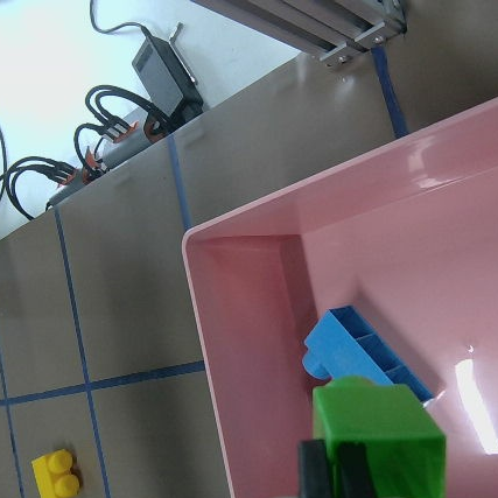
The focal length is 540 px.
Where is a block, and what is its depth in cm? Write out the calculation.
Position in the image: (58, 484)
Edge pixels: (36, 483), (72, 473)
Span in the image = √((72 - 36)² + (483 - 473)²) = 37 px
Real span ≈ 5.2 cm
Depth = focal length × real span / span in the image = 540 × 5.2 / 37 = 75.9 cm
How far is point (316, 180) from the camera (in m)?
0.32
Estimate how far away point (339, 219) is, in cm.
43.0
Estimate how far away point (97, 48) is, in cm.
78.5
